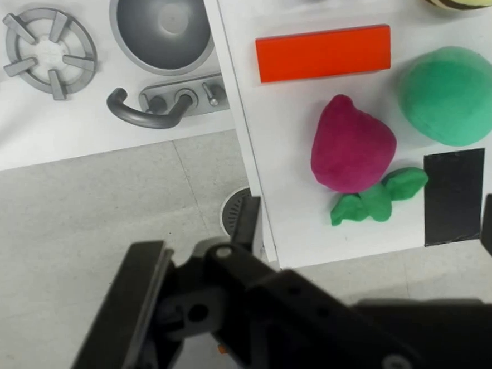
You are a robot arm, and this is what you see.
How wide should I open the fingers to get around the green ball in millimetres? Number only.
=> 65
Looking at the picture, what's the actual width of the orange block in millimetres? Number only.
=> 30
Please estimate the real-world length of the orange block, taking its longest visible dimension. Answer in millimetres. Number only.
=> 91
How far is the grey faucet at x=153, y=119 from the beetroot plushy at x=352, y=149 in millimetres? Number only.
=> 348
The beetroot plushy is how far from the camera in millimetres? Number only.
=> 279
